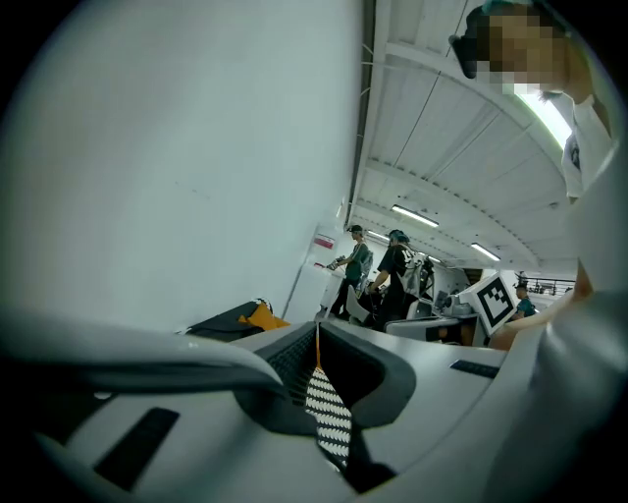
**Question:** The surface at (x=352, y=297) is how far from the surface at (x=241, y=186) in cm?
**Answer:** 136.9 cm

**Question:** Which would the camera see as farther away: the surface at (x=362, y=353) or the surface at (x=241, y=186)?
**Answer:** the surface at (x=241, y=186)

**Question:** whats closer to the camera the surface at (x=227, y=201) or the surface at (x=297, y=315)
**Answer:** the surface at (x=227, y=201)

